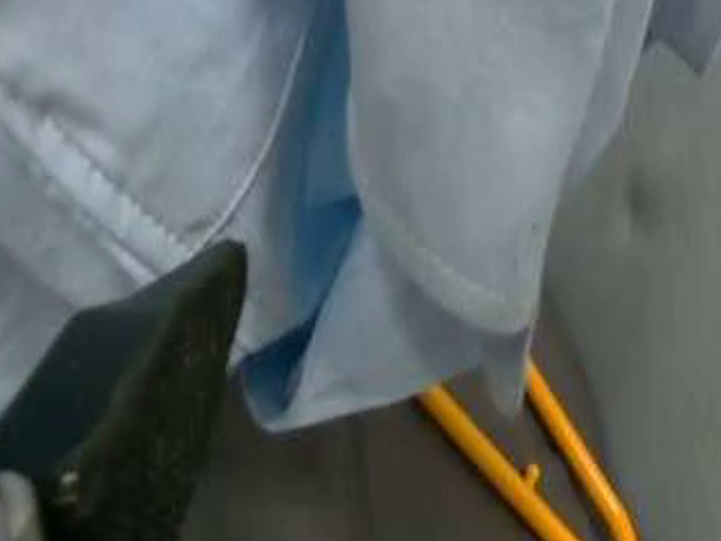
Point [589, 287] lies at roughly 17in from the camera.
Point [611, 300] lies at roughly 17in from the camera.
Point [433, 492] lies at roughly 13in from the camera.
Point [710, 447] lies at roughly 14in from the camera.
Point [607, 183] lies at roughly 17in from the camera.
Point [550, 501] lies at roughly 14in from the camera.
